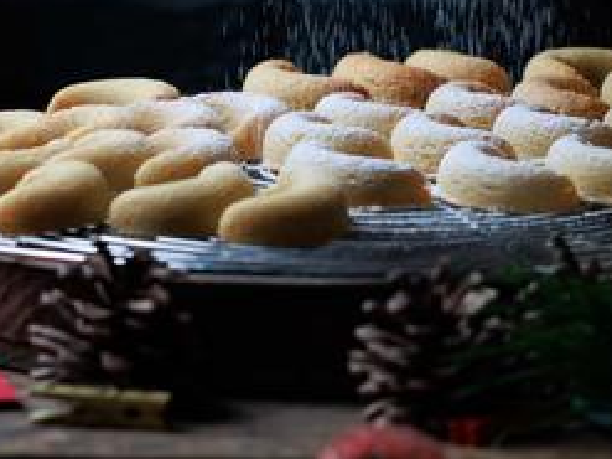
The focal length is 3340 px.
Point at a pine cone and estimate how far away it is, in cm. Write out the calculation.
Position in the image: (117, 328)
Edge pixels: (40, 308), (201, 351)
Size in pixels = √((201 - 40)² + (351 - 308)²) = 167 px
Real size ≈ 4.9 cm
Depth = focal length × real size / size in pixels = 3340 × 4.9 / 167 = 98.0 cm
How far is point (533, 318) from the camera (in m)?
0.958
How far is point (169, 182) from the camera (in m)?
1.080
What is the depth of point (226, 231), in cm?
103.9
